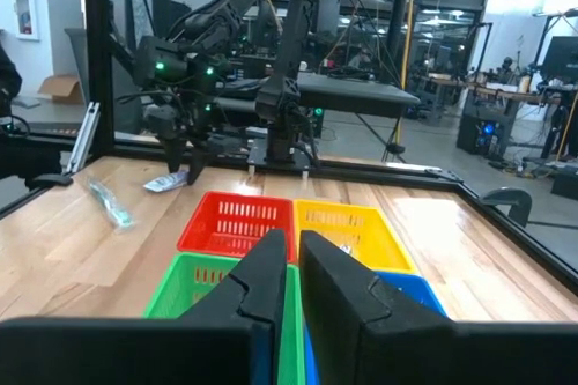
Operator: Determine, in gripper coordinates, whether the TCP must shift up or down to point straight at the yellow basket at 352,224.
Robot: Down
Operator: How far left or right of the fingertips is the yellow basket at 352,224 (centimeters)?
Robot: Right 10.4 cm
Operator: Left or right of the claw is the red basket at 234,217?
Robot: Left
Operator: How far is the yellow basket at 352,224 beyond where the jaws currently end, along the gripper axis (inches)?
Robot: 13.4 in
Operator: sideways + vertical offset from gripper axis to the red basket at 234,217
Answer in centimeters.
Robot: Left 5.0 cm; down 16.2 cm
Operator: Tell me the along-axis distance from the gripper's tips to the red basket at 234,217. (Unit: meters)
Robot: 0.345 m
